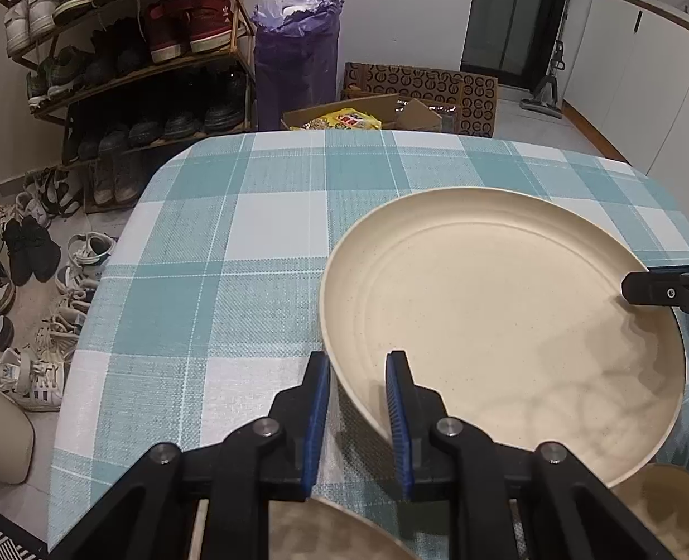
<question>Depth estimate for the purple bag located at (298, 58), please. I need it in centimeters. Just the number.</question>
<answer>59</answer>
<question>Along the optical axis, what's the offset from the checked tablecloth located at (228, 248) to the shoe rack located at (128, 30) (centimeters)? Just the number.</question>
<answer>32</answer>
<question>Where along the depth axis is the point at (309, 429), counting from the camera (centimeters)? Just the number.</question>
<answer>8</answer>
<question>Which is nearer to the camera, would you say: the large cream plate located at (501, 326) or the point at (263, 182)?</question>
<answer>large cream plate located at (501, 326)</answer>
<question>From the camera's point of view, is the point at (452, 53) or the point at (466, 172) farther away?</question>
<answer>point at (452, 53)</answer>
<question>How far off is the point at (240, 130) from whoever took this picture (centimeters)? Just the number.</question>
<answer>79</answer>
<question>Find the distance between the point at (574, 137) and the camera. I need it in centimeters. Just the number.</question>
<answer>139</answer>
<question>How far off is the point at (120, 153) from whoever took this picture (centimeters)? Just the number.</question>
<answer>75</answer>
